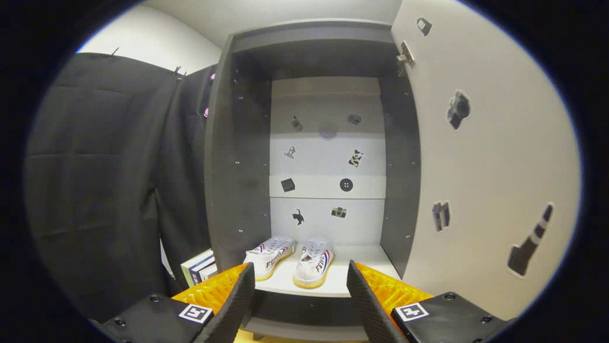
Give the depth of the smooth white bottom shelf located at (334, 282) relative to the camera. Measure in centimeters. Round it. about 31 centimeters
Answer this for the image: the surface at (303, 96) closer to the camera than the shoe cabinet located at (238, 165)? no
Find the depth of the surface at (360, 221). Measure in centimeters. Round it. about 52 centimeters
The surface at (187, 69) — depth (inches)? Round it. about 36 inches
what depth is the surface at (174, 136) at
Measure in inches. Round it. about 29 inches
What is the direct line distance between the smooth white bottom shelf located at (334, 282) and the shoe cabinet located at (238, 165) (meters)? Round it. about 0.34 meters
